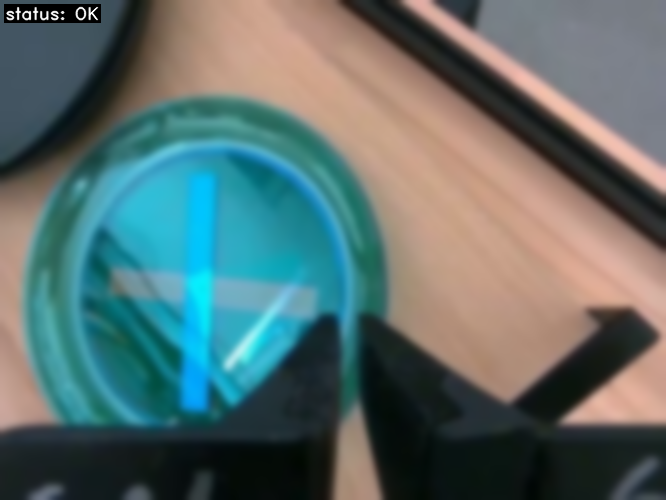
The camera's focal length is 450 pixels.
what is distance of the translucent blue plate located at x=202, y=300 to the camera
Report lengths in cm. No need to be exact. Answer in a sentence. From the viewpoint of this photo, the translucent blue plate located at x=202, y=300 is 19 centimeters away.
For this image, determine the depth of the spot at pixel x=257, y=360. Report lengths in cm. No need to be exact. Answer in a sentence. The estimated depth of the spot at pixel x=257, y=360 from the camera is 18 centimeters.
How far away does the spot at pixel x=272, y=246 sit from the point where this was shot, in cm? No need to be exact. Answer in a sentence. From the viewpoint of this photo, the spot at pixel x=272, y=246 is 19 centimeters away.
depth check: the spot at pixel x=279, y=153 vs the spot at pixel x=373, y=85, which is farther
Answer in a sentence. Of the spot at pixel x=279, y=153 and the spot at pixel x=373, y=85, the one sitting further away is the spot at pixel x=373, y=85.
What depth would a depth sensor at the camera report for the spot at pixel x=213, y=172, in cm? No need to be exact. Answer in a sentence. Along the camera's viewing axis, the spot at pixel x=213, y=172 is 19 centimeters out.
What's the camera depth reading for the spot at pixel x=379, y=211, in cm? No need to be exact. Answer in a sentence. The spot at pixel x=379, y=211 lies at roughly 18 centimeters from the camera.
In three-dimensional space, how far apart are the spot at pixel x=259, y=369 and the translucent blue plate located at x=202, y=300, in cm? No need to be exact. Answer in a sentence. Between the spot at pixel x=259, y=369 and the translucent blue plate located at x=202, y=300, the distance is 4 centimeters.
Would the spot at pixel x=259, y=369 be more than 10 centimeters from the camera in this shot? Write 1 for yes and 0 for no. 1
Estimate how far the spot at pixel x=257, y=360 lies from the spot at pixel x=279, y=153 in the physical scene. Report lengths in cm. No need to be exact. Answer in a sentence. In the real scene, the spot at pixel x=279, y=153 and the spot at pixel x=257, y=360 are separated by 9 centimeters, point to point.
